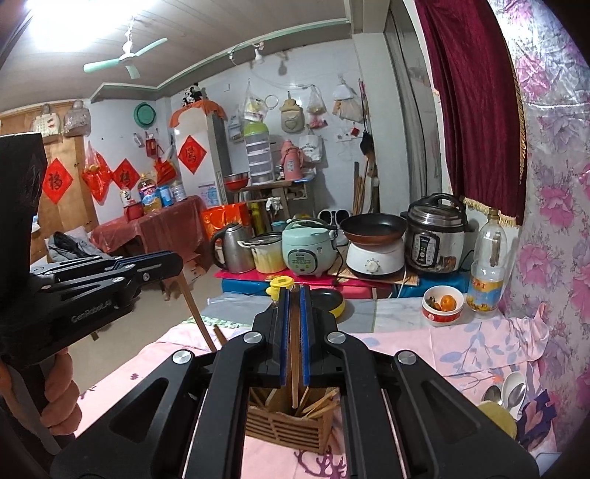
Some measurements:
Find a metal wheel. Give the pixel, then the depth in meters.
I don't see a metal wheel.
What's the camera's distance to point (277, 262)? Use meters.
Approximately 0.962 m
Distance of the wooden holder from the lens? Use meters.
Approximately 0.222 m
